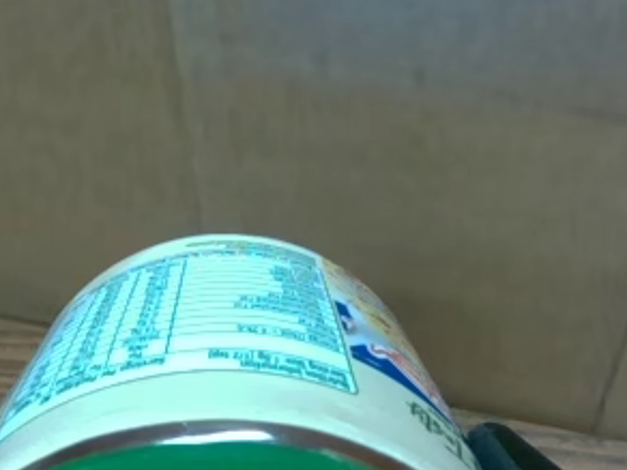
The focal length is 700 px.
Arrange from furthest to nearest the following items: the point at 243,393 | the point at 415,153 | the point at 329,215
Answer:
the point at 329,215
the point at 415,153
the point at 243,393

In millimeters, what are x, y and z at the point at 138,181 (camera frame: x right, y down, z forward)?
(-65, -20, 251)

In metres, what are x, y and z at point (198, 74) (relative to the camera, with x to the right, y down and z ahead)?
(-0.037, -0.051, 0.217)

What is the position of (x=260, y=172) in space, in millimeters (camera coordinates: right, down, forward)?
(-18, -21, 235)

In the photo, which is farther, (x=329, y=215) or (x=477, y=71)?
(x=329, y=215)

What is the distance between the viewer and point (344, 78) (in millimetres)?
205

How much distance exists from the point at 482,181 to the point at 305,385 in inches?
5.97

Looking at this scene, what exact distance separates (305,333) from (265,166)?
15.2cm

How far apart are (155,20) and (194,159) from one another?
0.050 metres

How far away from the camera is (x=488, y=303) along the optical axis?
9.52 inches

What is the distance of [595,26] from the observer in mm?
179

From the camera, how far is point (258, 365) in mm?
77

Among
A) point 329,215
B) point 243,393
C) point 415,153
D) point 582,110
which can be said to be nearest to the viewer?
point 243,393

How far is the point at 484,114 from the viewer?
0.201 meters

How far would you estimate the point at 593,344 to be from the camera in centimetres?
24.1

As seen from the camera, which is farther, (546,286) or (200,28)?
(546,286)

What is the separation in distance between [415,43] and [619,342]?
0.121m

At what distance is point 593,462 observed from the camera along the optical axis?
0.248 m

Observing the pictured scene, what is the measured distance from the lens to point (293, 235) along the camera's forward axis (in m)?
0.247

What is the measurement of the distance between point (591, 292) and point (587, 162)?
4.8cm

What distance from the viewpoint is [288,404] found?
72mm

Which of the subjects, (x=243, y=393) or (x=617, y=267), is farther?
(x=617, y=267)

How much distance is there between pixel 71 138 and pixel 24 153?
0.084ft
